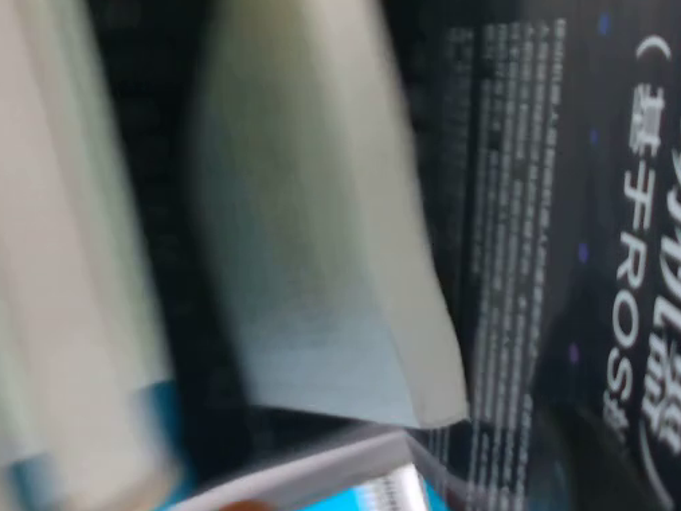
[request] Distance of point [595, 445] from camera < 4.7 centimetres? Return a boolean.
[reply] False
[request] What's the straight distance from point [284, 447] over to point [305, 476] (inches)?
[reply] 0.7 inches
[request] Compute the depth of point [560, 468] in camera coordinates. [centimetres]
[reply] It's 9.5 centimetres away.
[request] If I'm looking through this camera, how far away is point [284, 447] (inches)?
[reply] Maybe 13.8 inches.
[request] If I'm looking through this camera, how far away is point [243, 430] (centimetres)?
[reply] Somewhere near 33.8 centimetres.
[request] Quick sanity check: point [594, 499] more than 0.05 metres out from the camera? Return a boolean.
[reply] True
